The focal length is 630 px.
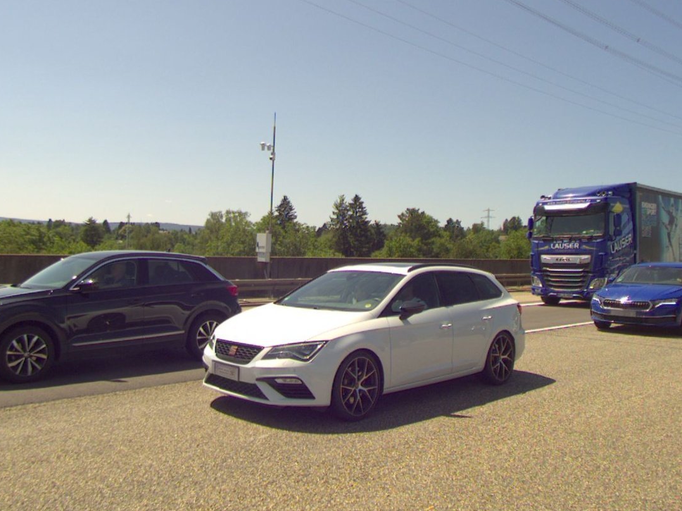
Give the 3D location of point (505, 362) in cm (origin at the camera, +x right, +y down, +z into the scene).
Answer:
(193, 123, 781)

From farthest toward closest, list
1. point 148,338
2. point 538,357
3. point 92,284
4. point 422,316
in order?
point 538,357, point 148,338, point 92,284, point 422,316

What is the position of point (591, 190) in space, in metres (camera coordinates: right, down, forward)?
(7.73, -1.96, 20.77)

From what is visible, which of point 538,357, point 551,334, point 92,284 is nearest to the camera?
point 92,284

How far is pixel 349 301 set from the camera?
7729 mm

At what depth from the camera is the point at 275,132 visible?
20742 millimetres

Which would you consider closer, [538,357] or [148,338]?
[148,338]

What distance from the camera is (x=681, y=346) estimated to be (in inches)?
456

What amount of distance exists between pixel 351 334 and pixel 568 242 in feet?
54.3

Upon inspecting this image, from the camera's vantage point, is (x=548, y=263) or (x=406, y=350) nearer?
(x=406, y=350)

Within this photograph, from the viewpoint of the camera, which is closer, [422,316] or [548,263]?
[422,316]

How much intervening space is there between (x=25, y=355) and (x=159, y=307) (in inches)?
71.3

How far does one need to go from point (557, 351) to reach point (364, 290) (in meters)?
4.39

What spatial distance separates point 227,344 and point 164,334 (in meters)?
2.60

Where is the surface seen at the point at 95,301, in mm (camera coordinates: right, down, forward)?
(-3069, 557, 7558)

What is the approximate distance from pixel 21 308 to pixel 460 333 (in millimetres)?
4977

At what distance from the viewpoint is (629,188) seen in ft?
69.8

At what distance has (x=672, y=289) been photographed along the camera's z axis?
13.5 metres

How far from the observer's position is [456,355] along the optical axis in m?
7.02

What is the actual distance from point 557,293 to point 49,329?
55.8 ft

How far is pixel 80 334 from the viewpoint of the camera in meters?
7.37

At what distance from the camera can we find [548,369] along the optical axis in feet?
28.9

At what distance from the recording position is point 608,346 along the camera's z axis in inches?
445
